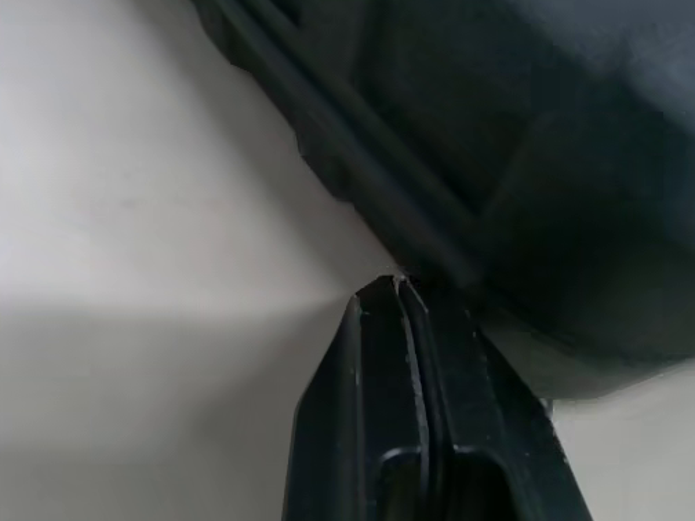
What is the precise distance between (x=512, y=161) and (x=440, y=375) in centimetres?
2.7

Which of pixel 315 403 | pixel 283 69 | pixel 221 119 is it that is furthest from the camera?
pixel 221 119

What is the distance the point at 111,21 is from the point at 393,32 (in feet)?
0.280

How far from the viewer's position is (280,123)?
0.400 feet

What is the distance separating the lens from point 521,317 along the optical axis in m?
0.076

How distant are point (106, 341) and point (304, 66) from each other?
5.9 centimetres

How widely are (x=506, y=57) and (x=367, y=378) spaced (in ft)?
0.134

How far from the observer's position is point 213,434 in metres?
0.090

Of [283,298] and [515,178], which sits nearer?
[515,178]

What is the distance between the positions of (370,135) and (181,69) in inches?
2.36

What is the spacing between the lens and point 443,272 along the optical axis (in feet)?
0.271

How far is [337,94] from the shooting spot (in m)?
0.092

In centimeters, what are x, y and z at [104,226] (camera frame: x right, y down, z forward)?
(-4.6, -0.6, 10.2)

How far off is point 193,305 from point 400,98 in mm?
52

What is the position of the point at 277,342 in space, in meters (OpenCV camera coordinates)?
(-0.013, 0.015, 0.100)

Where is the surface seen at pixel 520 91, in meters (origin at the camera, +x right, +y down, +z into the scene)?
(0.020, -0.020, 0.063)

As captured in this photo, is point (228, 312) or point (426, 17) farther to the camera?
point (228, 312)

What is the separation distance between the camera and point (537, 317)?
7.4 cm

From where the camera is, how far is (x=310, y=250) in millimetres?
109

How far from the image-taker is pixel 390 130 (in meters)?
0.084

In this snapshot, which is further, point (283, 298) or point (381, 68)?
point (283, 298)

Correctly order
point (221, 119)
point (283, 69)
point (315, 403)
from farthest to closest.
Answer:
1. point (221, 119)
2. point (283, 69)
3. point (315, 403)

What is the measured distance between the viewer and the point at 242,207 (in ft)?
0.362
